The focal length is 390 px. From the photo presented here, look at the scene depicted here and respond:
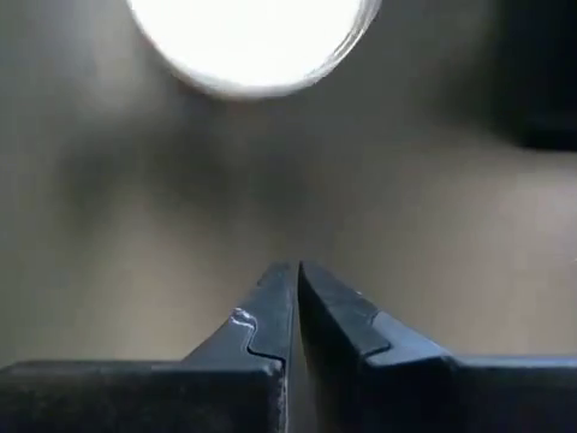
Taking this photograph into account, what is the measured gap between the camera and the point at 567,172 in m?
0.220

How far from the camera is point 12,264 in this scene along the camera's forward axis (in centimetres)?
15.2

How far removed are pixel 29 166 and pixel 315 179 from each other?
0.391 feet

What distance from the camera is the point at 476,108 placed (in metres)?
0.198

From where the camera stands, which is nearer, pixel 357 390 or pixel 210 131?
pixel 357 390

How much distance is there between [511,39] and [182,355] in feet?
0.718

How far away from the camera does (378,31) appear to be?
0.176 meters

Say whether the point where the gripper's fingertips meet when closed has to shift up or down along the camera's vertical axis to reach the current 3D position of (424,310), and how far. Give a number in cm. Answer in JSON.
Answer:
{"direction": "down", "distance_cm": 3.1}

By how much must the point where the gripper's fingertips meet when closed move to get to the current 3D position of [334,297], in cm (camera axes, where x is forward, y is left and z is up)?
(-2.9, -0.6, 0.2)

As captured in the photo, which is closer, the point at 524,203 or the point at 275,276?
the point at 275,276

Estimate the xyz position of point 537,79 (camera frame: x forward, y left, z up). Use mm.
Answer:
(204, -126, 69)

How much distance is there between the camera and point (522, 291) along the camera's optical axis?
227mm

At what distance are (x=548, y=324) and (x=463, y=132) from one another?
129 millimetres

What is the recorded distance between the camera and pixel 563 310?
0.780 feet

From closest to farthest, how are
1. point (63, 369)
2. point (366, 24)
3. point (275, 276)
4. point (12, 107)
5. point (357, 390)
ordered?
point (63, 369), point (357, 390), point (275, 276), point (12, 107), point (366, 24)

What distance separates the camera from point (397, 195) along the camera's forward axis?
19.4cm

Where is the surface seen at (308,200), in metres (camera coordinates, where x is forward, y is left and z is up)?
(0.182, -0.009, 0.007)

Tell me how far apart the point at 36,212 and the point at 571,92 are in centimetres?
26.3

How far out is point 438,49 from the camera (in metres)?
0.186

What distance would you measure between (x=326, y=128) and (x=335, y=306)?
0.382 ft

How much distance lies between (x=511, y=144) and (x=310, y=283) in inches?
6.63

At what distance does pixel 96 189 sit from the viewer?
0.156m

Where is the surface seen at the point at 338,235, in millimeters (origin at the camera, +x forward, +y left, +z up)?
(189, -23, -9)

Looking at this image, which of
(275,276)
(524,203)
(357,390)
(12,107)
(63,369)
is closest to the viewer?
(63,369)

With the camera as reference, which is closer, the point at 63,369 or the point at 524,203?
the point at 63,369

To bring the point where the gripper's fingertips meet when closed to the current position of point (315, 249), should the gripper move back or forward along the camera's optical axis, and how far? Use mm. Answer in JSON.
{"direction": "forward", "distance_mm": 78}

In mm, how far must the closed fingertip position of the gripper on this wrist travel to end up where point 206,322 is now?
87
